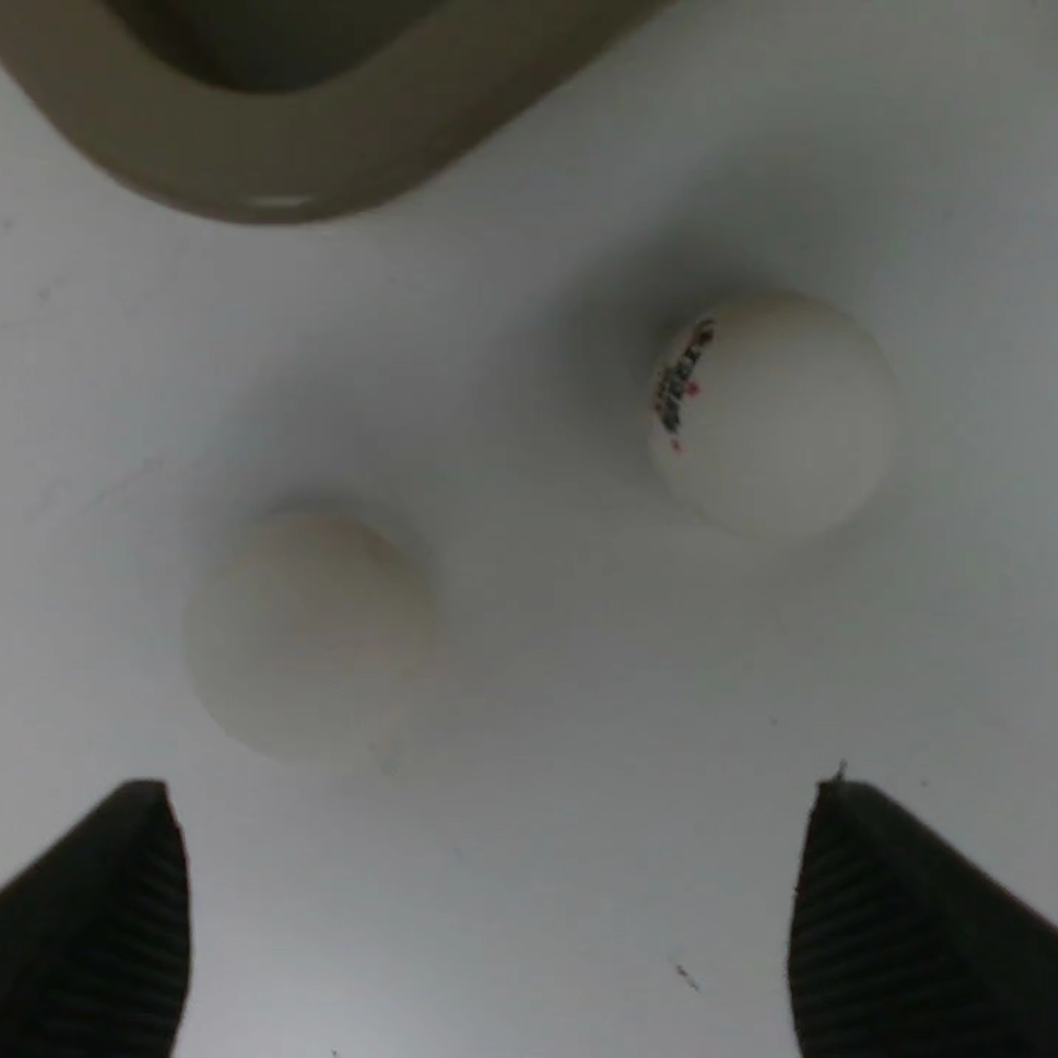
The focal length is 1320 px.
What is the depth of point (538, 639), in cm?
23.5
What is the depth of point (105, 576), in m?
0.237
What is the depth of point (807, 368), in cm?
20.4
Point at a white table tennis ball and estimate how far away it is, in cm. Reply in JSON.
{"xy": [776, 416], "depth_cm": 20.3}
